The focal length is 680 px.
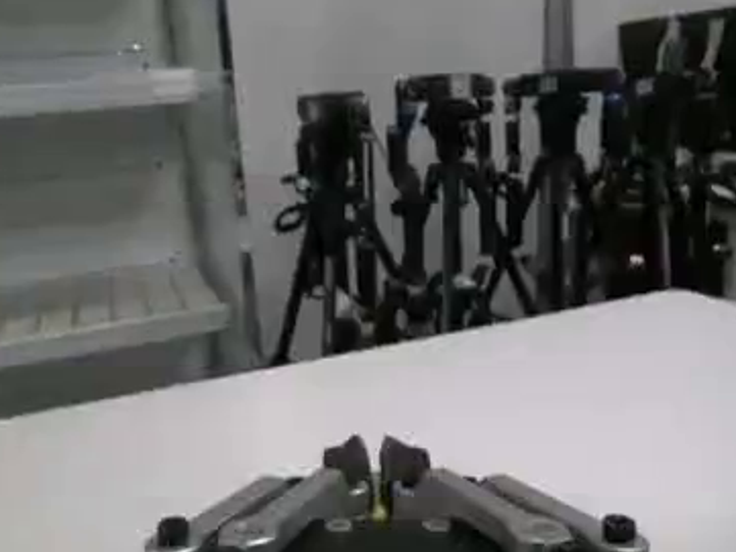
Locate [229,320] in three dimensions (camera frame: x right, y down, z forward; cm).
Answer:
(-22.3, 7.2, 106.6)

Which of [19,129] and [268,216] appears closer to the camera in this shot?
[19,129]

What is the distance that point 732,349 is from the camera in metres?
0.650

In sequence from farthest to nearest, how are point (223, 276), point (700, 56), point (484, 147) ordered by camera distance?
point (700, 56), point (484, 147), point (223, 276)

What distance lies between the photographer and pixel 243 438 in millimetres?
517

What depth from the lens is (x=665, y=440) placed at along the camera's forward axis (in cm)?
48.4

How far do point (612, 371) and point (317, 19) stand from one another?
4.236ft

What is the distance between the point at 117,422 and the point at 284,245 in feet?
3.558

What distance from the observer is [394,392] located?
0.589 m

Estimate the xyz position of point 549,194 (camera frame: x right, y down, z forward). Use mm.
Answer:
(408, -183, 1552)

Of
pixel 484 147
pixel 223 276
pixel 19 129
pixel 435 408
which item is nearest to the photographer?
pixel 435 408

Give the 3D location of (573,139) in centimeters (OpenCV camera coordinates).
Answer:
(44.6, -29.6, 149.6)

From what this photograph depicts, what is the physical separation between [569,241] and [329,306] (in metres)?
0.542

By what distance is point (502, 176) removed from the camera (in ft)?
5.305

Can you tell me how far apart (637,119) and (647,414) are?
4.153ft

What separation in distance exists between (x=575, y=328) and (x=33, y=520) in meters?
0.538

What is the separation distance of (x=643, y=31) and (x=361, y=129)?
1.186 metres

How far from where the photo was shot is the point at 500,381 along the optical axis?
1.965 feet

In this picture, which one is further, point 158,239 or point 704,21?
point 704,21

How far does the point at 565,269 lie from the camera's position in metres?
1.442

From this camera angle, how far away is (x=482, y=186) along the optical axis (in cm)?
145.8

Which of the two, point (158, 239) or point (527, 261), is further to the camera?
point (527, 261)

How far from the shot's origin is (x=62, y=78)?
1.302m
